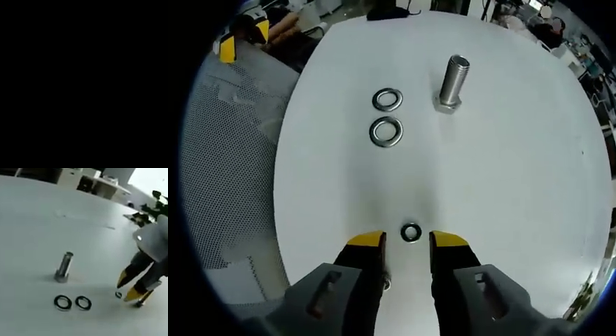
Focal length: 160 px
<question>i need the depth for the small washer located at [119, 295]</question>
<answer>approx. 0.378 meters</answer>
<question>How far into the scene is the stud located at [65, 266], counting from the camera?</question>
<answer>approx. 0.329 meters</answer>
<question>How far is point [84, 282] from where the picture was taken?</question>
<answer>approx. 0.372 meters</answer>
